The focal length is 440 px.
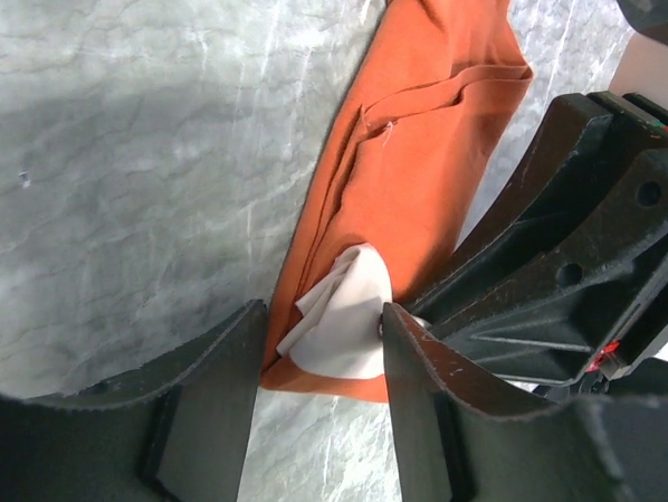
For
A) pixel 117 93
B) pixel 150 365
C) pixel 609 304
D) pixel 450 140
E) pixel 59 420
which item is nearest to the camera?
pixel 59 420

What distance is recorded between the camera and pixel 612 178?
0.486 ft

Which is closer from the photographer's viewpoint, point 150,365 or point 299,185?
point 150,365

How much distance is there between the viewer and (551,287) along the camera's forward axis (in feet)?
0.48

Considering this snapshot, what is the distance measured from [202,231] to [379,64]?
0.294 feet

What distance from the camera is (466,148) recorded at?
0.666 ft

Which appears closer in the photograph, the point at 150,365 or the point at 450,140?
the point at 150,365

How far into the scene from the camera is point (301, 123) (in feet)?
0.49

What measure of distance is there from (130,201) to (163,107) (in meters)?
0.03

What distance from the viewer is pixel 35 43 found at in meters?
0.10

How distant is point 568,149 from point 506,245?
4.0cm

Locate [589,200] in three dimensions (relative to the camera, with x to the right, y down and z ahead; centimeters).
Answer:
(9.4, -1.9, 15.9)

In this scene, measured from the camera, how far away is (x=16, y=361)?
10.7 centimetres

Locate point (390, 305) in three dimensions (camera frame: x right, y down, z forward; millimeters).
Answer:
(18, 18, 140)

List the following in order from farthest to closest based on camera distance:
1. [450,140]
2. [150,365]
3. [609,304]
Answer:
1. [450,140]
2. [609,304]
3. [150,365]

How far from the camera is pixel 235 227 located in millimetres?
141

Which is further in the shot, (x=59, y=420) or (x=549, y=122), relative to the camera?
(x=549, y=122)

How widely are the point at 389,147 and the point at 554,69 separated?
164 mm

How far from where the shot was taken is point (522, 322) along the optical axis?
0.17 metres

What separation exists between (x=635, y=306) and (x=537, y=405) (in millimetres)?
108

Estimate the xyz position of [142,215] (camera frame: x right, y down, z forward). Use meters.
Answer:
(-0.053, -0.010, 0.121)

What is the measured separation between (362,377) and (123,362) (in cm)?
8.4

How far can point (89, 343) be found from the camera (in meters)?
0.12
